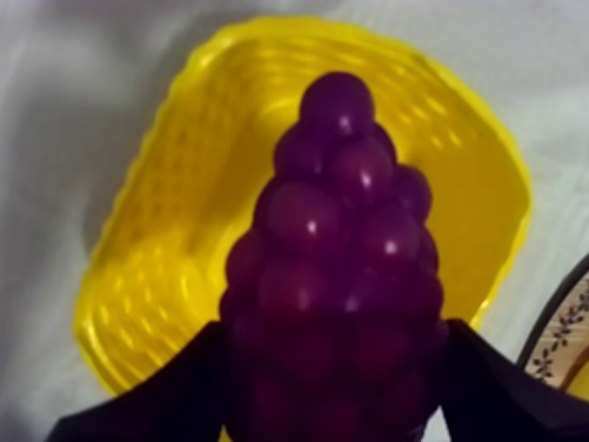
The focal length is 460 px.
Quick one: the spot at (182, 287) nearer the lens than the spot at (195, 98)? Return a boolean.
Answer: False
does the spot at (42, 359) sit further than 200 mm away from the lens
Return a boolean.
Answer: True
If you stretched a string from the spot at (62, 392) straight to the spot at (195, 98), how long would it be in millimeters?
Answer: 276 mm
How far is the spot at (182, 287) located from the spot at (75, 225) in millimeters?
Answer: 94 mm
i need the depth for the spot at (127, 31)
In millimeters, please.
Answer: 290 mm
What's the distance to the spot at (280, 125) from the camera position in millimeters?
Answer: 298 mm
